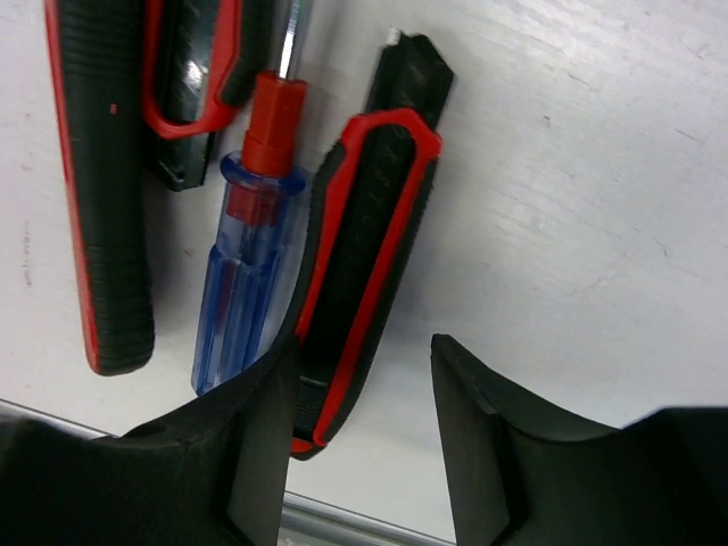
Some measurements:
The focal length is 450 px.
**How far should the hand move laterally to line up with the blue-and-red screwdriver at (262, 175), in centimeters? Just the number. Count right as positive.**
-2.7

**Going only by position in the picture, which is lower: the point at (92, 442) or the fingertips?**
The point at (92, 442)

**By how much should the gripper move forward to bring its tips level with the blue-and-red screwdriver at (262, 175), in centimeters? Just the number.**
2.0

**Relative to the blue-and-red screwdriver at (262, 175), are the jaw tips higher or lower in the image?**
Lower

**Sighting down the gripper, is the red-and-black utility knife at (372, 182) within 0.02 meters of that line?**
Nope

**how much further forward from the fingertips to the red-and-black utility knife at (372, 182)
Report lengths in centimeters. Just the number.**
1.3

